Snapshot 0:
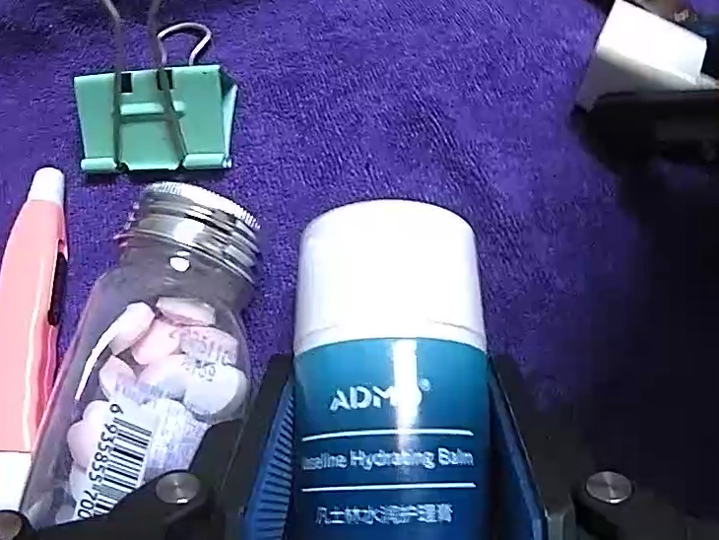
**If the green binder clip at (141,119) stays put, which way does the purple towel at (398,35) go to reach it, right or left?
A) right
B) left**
B)

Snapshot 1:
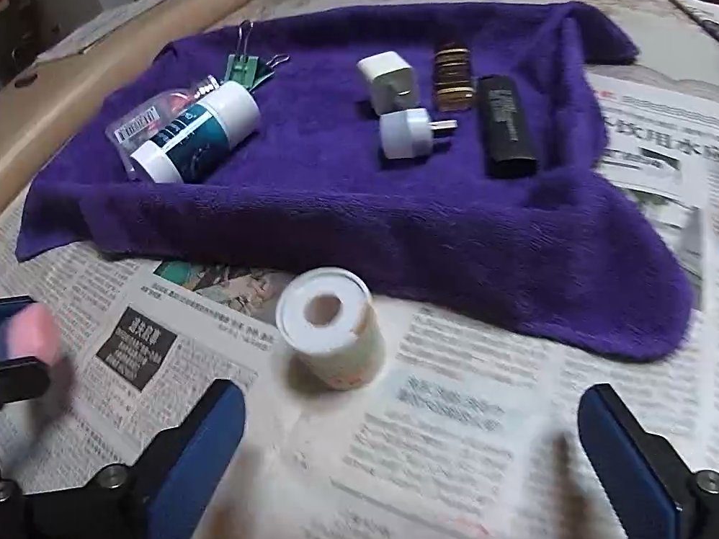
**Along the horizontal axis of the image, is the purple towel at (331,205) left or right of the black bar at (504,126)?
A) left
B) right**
A)

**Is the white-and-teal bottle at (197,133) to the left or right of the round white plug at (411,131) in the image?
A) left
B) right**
A)

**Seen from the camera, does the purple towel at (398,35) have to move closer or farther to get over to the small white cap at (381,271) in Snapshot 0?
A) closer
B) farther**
A)

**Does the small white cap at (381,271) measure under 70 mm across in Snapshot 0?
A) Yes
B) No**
A)

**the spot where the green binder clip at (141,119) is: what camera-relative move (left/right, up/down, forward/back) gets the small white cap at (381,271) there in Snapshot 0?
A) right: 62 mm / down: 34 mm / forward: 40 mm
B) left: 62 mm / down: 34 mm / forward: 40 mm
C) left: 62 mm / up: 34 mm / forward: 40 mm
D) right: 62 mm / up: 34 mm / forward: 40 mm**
C)

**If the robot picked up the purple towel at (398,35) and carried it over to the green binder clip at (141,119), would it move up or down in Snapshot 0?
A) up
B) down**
B)

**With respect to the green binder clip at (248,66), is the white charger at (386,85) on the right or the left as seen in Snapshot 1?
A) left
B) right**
B)

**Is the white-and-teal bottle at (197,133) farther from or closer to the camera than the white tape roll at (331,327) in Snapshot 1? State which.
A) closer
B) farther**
B)

